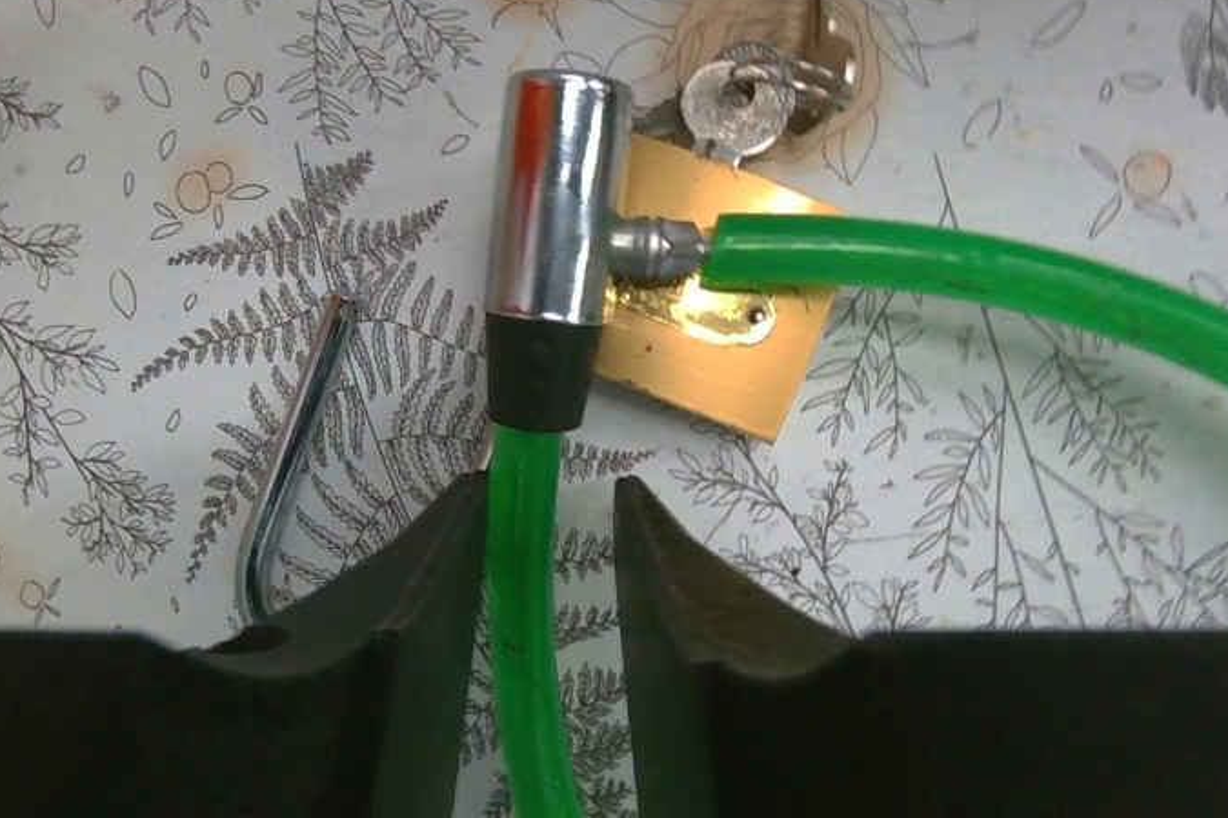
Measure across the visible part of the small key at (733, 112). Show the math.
True size ~ 2.1 cm
Opposite edges: (681, 112), (792, 112)
Size in the image = 792 - 681 = 111 px
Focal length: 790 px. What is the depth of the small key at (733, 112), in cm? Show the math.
Depth = focal length * true size / size in the image = 790 * 2.1 / 111 = 14.9 cm
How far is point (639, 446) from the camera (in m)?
0.159
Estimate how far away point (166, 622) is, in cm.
16.6
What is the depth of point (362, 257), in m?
0.163
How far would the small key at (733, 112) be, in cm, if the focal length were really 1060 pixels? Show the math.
Depth = focal length * true size / size in the image = 1060 * 2.1 / 111 = 20.1 cm
